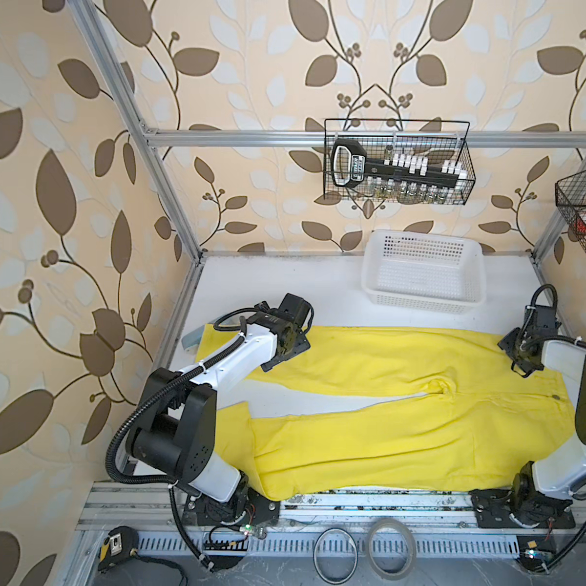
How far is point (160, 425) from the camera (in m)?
0.473
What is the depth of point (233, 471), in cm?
64.1
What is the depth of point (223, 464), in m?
0.601
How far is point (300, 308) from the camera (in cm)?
74.4
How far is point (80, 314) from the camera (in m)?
0.745
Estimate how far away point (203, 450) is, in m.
0.469
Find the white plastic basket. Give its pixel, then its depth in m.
(413, 270), 1.182 m
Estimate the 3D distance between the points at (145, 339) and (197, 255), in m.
0.373
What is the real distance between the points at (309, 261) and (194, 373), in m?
0.774
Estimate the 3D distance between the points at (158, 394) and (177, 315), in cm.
76.4
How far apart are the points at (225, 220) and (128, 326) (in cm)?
44.0
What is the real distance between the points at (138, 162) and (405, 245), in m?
0.797
